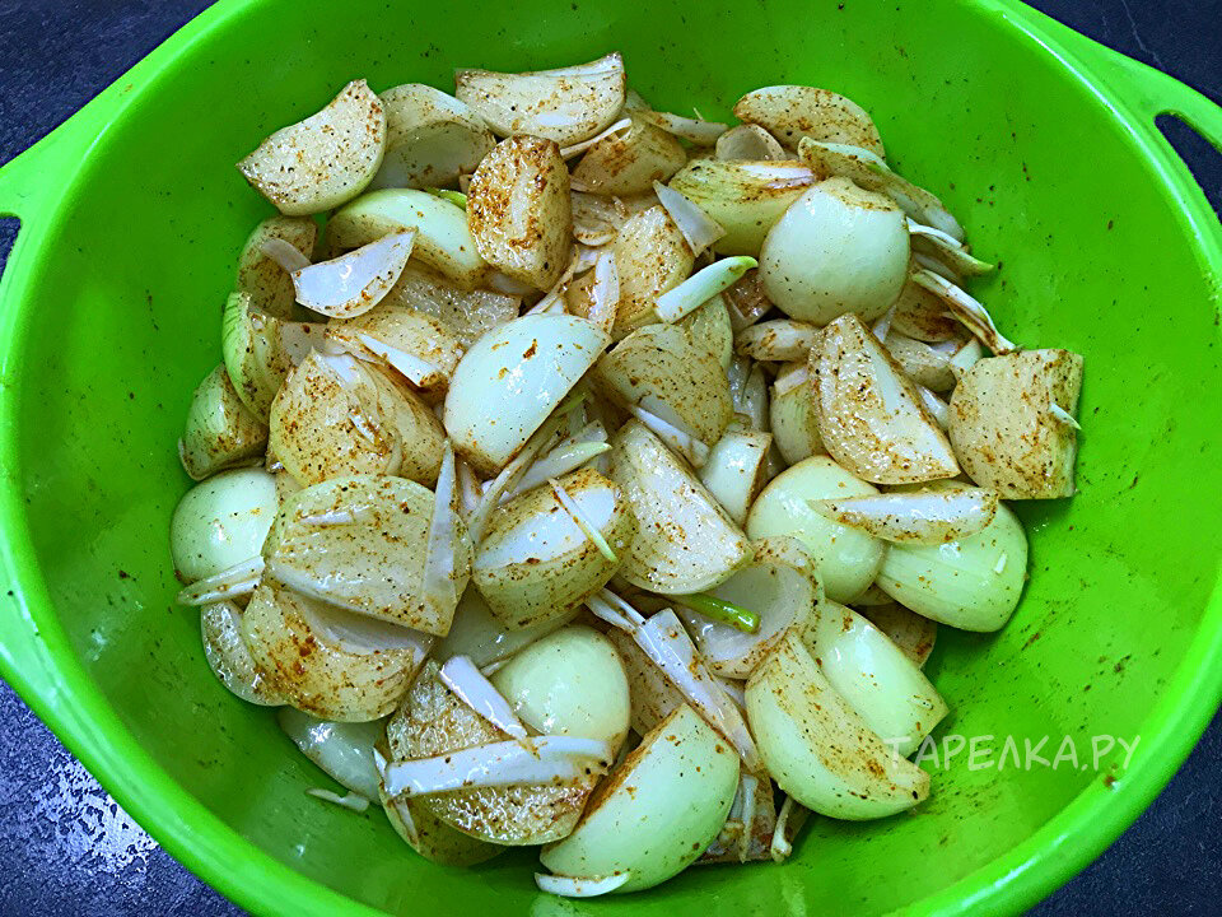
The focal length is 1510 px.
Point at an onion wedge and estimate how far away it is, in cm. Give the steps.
Pixel: (354, 277)
Edges: (299, 302), (414, 242)
Apparent size = sqrt((414 - 299)^2 + (302 - 242)^2) = 130 px
True size ≈ 3.8 cm
Distance = focal length * true size / apparent size = 1510 * 3.8 / 130 = 44.1 cm
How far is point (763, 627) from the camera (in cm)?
42.5
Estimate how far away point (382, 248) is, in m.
0.442
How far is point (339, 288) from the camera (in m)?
0.444
